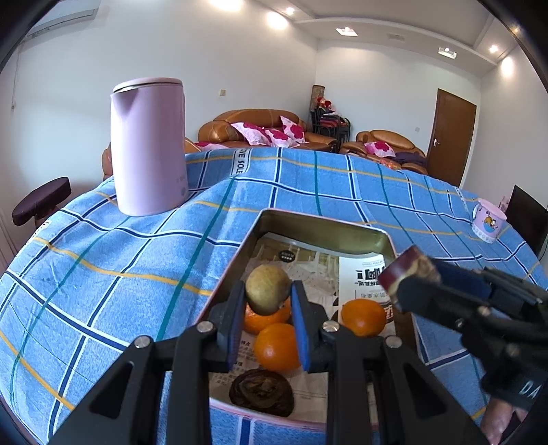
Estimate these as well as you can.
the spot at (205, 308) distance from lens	0.124 m
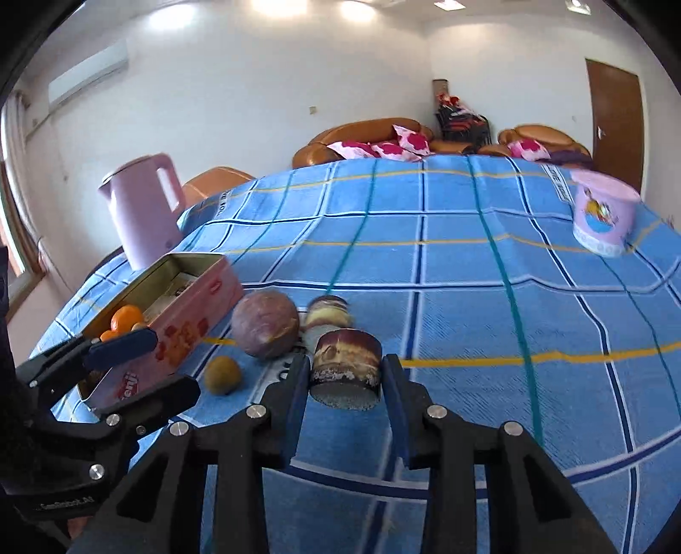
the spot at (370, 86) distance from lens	2.515 m
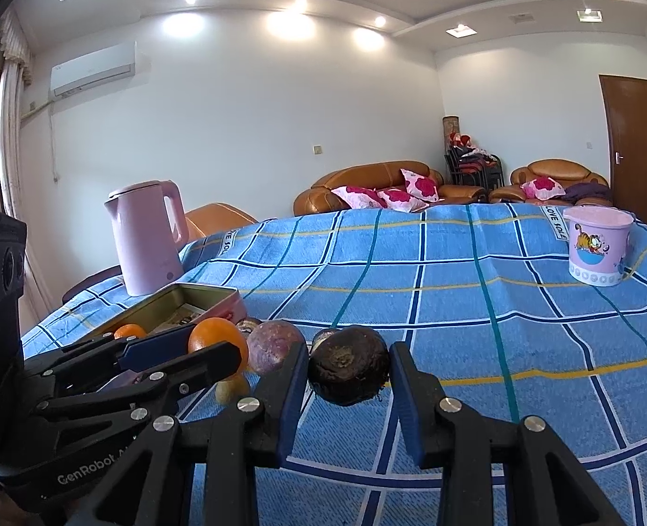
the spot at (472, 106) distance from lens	3.474 m
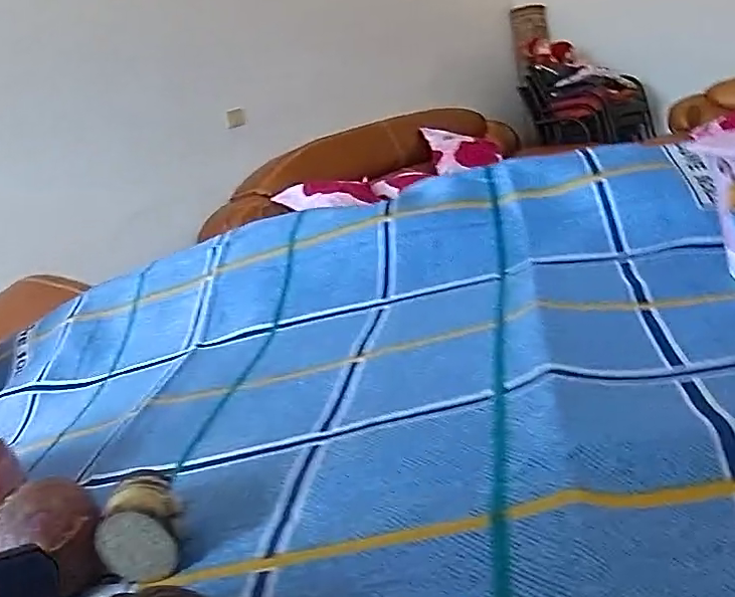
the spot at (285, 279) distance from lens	0.461 m
